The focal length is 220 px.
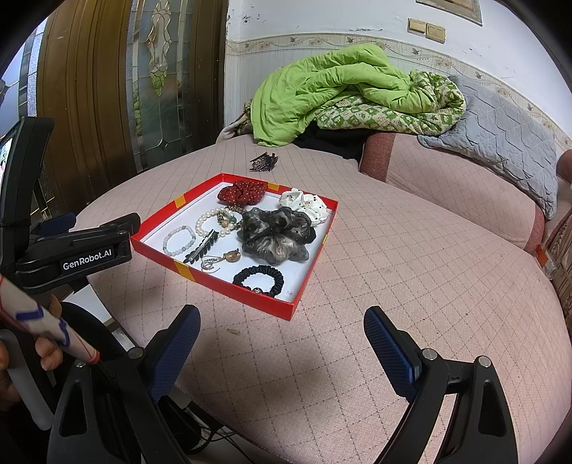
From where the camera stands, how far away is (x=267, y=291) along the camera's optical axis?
251mm

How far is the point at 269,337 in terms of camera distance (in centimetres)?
21.2

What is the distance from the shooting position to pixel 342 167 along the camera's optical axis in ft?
2.128

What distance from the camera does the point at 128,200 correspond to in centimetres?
41.1

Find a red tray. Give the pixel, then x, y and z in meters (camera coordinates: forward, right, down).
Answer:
(157, 230), at (0.323, -0.206, -0.026)

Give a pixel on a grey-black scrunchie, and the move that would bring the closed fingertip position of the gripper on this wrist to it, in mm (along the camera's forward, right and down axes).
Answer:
(275, 234), offset (153, -9, -52)

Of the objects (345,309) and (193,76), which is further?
(193,76)

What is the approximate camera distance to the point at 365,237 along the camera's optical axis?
36.8 centimetres

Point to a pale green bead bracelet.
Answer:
(179, 241)

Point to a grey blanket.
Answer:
[501,143]

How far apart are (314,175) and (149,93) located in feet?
2.786

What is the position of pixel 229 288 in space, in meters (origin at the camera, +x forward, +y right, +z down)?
(0.231, -0.057, 0.045)

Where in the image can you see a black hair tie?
[259,280]

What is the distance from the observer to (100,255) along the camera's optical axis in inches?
4.19

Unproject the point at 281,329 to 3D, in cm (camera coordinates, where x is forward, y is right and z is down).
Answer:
(21.9, -0.1, 8.7)

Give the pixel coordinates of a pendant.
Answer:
(231, 256)

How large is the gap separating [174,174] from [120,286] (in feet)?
1.251

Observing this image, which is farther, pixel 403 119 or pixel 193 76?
pixel 193 76

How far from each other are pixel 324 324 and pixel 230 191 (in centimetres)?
27.0

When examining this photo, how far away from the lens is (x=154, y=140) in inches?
32.61

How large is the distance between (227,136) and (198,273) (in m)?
0.821

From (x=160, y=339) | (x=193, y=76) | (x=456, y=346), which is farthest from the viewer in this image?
(x=193, y=76)

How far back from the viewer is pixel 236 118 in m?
1.150
